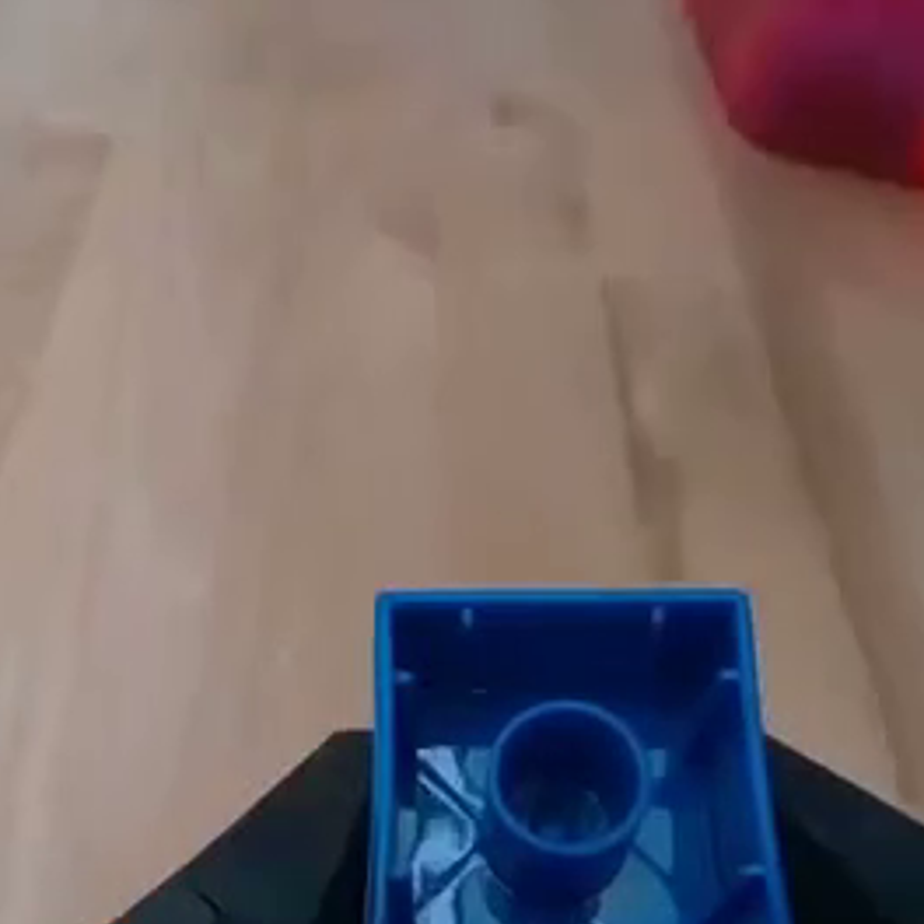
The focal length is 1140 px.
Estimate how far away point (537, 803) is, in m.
0.10
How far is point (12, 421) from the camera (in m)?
0.24
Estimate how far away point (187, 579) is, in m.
0.23
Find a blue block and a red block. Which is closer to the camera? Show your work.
Blue block: at (575, 855), depth ≈ 8.5 cm
Red block: at (887, 75), depth ≈ 38.3 cm
Compare the depths: 8.5 < 38.3
Answer: blue block
